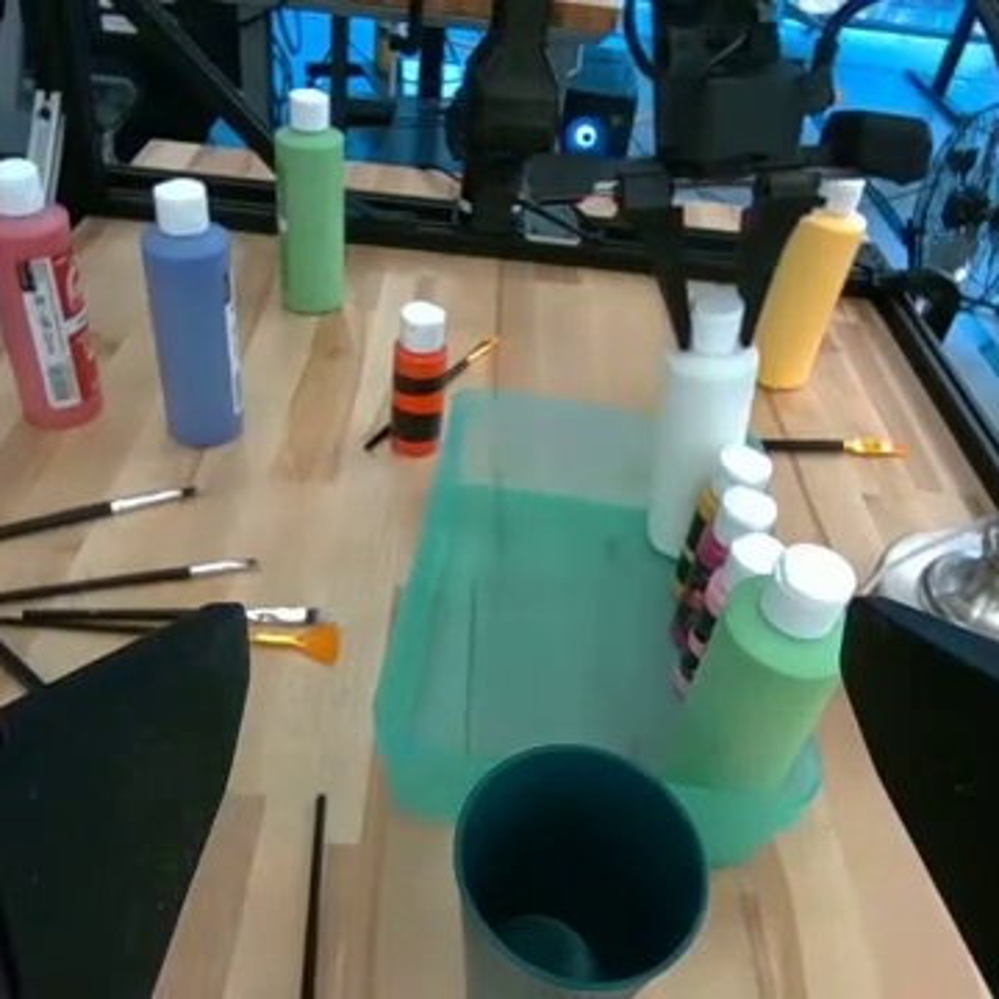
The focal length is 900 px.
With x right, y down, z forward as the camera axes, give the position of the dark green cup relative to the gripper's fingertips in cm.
(2.6, 11.9, 23.4)
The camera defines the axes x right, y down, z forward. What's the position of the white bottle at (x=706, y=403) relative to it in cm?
(11.5, -4.6, 46.3)
